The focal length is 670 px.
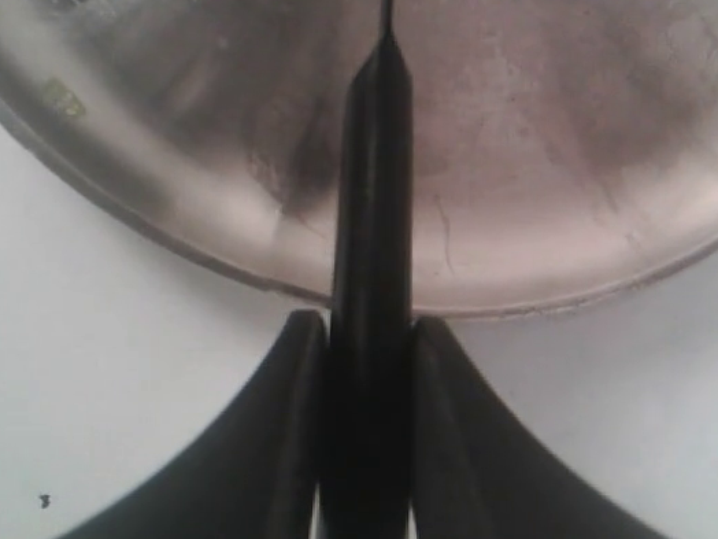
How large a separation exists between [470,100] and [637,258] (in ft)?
0.201

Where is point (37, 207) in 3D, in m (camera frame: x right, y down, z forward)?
(-0.073, -0.014, 0.156)

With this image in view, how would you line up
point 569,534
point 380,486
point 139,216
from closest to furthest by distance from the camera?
point 569,534 → point 380,486 → point 139,216

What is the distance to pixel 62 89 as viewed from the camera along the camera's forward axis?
14.2cm

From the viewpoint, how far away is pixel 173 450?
0.168 meters

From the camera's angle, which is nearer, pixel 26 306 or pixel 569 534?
pixel 569 534

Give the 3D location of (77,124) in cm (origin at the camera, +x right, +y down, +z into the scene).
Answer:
(-5.9, -3.1, 14.3)

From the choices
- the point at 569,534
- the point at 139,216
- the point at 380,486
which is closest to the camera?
the point at 569,534

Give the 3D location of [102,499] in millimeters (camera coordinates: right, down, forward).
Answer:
(-60, 54, 167)

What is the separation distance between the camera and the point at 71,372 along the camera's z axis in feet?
0.532

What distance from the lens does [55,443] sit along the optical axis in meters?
0.164

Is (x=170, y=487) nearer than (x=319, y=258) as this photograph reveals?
Yes

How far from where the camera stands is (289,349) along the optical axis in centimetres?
10.4

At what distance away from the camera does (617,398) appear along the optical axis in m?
0.185

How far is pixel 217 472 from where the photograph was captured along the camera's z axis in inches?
2.88

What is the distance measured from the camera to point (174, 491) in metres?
0.070

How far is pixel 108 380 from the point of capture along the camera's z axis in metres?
0.164

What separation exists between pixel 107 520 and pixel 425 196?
114 mm

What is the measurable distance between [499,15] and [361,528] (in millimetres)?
119

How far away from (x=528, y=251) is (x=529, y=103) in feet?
0.122

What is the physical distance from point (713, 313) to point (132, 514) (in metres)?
0.169

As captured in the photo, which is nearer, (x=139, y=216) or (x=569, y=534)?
(x=569, y=534)

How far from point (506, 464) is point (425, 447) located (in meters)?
0.026
